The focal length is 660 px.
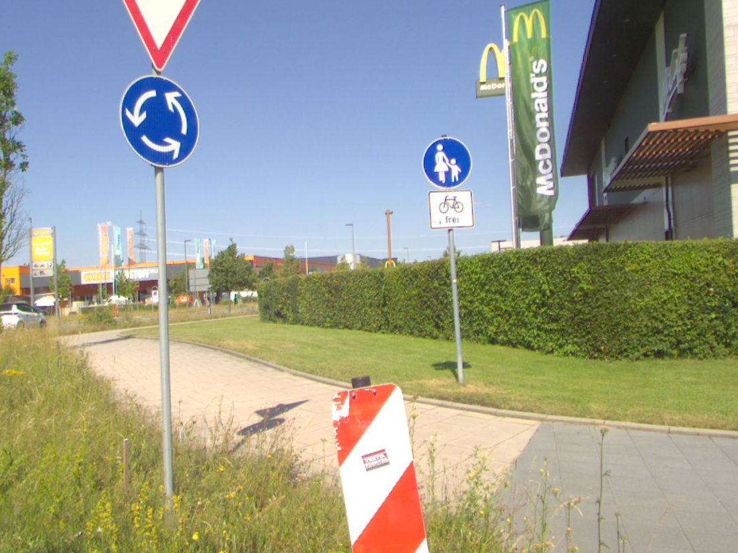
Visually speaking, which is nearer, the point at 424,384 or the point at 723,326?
the point at 424,384

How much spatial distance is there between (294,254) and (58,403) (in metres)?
49.7

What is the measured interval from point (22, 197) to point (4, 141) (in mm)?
1194

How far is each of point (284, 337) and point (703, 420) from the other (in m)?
10.7

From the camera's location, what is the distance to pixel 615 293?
1031cm

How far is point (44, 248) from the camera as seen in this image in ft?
160

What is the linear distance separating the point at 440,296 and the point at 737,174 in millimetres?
6631

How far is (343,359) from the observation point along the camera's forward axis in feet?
37.0

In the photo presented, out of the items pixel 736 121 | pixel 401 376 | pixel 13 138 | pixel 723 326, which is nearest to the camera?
pixel 401 376

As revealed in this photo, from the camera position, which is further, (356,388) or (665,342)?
(665,342)

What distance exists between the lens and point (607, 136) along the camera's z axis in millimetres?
38050

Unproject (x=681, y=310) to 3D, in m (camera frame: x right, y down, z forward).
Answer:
(4.29, 0.45, 9.98)

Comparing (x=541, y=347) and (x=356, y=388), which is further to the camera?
(x=541, y=347)

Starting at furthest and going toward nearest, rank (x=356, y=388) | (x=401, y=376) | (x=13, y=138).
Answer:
(x=13, y=138)
(x=401, y=376)
(x=356, y=388)

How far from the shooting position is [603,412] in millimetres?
6759

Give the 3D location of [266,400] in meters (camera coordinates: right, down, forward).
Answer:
(-1.25, 1.44, 7.89)

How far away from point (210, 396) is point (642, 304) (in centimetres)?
628

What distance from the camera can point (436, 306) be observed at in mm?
14087

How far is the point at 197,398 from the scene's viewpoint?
7943mm

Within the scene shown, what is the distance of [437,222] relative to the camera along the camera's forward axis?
8174 millimetres

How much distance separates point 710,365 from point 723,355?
0.64 meters

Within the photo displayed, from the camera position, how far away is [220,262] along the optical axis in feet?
145

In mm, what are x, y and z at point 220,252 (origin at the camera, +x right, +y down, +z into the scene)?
(-10054, -1596, 43750)
